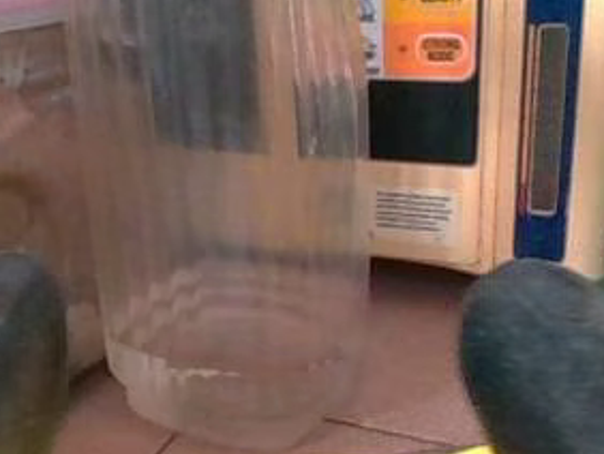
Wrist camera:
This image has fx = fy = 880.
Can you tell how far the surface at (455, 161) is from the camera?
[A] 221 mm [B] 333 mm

[B] 333 mm

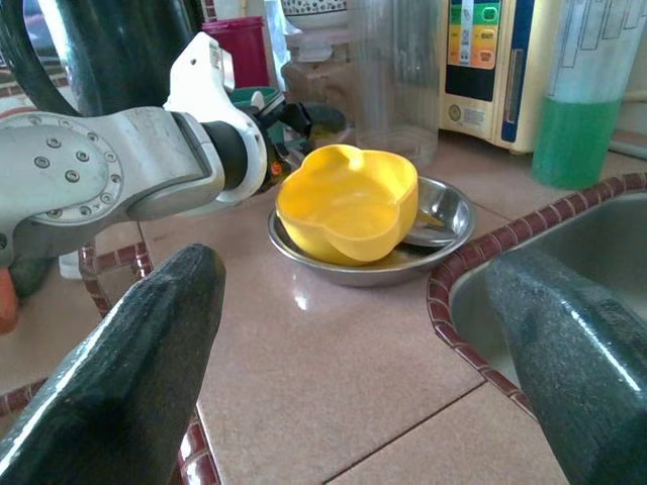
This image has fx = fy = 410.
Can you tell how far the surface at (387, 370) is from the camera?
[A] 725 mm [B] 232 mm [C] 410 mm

[B] 232 mm

